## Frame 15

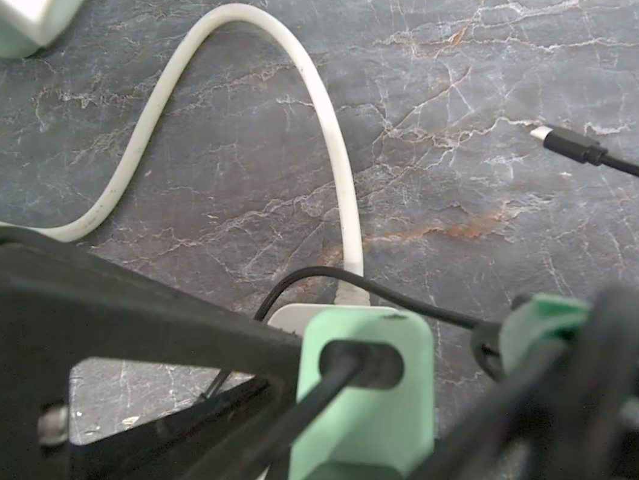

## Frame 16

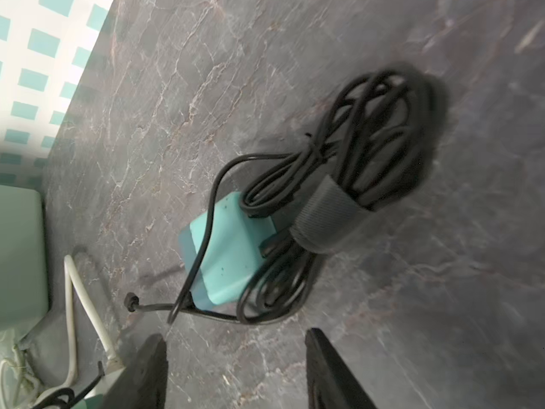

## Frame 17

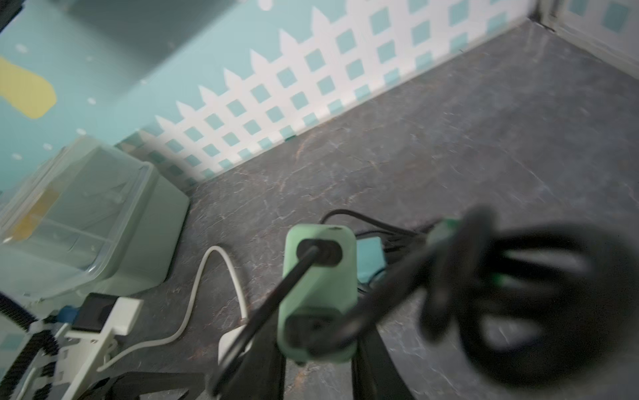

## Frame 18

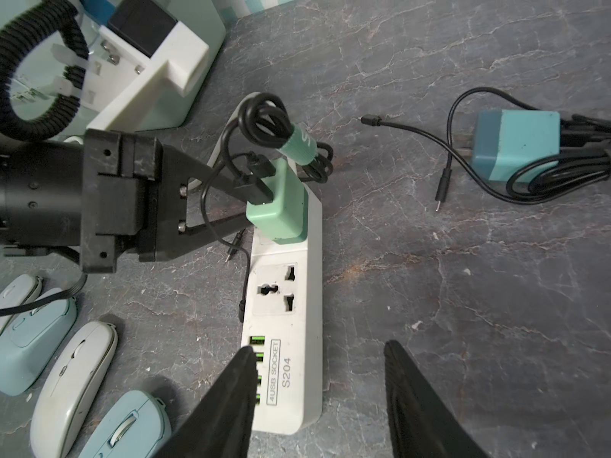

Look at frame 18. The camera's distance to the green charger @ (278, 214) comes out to 16 cm.
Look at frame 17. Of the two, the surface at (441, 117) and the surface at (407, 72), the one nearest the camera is the surface at (441, 117).
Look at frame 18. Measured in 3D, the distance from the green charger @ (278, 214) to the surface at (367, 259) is 8 cm.
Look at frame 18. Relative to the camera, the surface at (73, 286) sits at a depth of 34 cm.
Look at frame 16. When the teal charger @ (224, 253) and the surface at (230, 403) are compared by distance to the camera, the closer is the teal charger @ (224, 253).
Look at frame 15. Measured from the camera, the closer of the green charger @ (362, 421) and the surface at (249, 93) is the green charger @ (362, 421).
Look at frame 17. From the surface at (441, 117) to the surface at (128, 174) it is 54 cm.
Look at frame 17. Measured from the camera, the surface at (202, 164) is 57 cm away.
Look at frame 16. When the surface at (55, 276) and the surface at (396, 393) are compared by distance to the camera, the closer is the surface at (396, 393).
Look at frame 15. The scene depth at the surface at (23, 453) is 7 cm.
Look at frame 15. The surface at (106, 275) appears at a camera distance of 8 cm.
